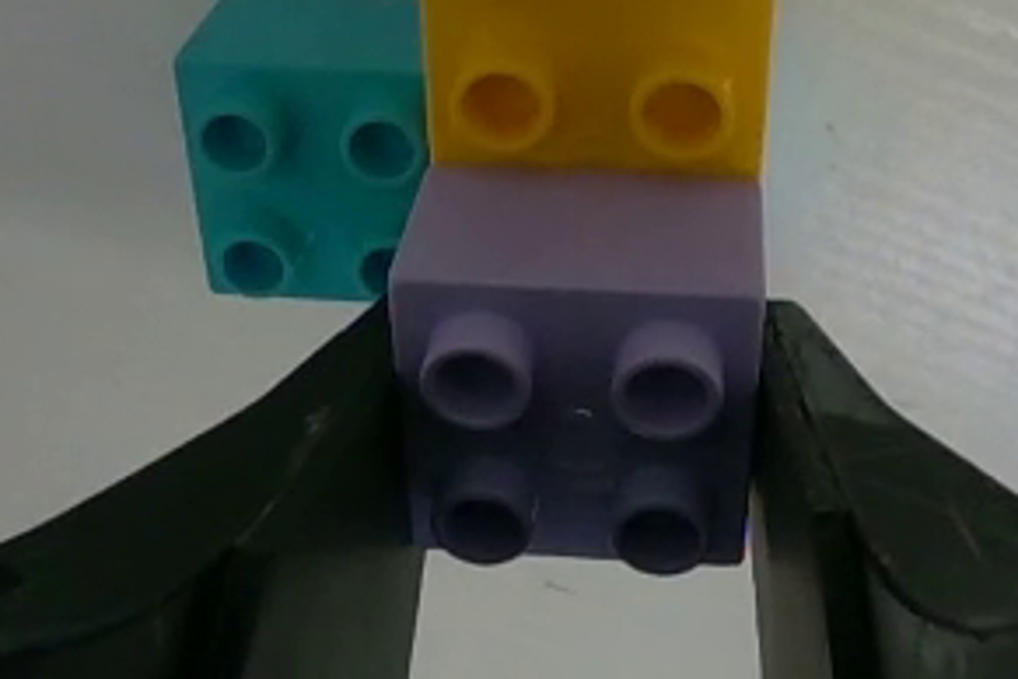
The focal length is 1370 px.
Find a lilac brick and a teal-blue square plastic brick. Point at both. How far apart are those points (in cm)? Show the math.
Lilac brick: pixel (571, 309), depth ≈ 11.4 cm
Teal-blue square plastic brick: pixel (299, 82), depth ≈ 14.6 cm
Difference in the image plane ≈ 3.7 cm
Depth difference = 14.6 - 11.4 = 3.2 cm
Distance = sqrt(difference in the image plane^2 + depth difference^2) = sqrt(3.7^2 + 3.2^2) = 4.9 cm
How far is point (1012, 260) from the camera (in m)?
0.18
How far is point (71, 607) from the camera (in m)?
0.07
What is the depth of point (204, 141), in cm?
14.7
